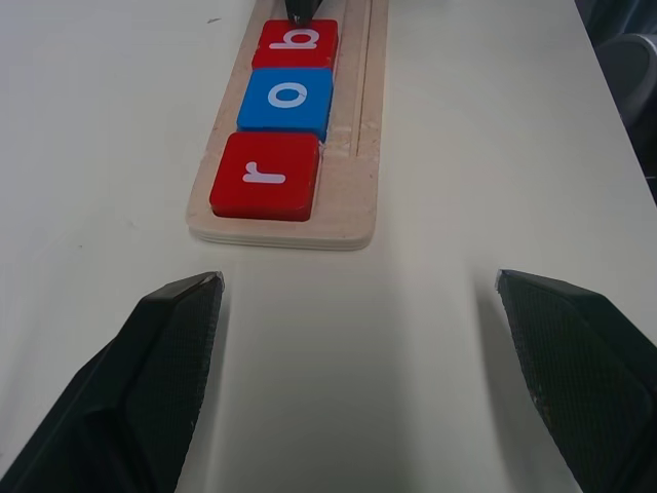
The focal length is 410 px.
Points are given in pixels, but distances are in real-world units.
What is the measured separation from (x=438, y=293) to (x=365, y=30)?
0.119 metres

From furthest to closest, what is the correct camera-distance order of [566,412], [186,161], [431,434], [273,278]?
[186,161] → [273,278] → [431,434] → [566,412]

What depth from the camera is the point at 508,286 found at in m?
0.097

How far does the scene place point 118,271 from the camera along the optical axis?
0.126m

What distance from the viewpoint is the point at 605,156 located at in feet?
0.451

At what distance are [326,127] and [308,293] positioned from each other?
0.059 m

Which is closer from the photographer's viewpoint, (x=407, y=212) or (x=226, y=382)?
(x=226, y=382)

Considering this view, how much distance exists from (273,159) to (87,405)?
0.295ft

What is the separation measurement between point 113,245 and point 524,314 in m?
0.121

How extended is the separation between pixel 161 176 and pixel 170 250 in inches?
1.27

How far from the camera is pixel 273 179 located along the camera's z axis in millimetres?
126

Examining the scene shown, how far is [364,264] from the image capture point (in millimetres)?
121

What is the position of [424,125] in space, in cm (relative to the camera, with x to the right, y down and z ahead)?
(3.5, -4.5, 14.8)

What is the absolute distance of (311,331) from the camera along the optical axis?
112mm

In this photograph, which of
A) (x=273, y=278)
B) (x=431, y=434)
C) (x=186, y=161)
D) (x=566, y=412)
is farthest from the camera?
(x=186, y=161)

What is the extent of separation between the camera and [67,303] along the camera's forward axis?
0.398 ft

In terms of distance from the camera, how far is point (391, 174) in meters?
0.137

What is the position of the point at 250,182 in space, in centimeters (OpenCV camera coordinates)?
(-2.4, -2.0, 12.6)

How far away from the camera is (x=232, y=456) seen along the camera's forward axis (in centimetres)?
9.7

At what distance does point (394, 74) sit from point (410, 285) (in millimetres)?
92

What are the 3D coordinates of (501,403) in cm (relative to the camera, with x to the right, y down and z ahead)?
(4.3, 3.9, 10.0)

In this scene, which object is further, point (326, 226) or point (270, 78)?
point (270, 78)

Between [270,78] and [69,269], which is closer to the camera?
[69,269]
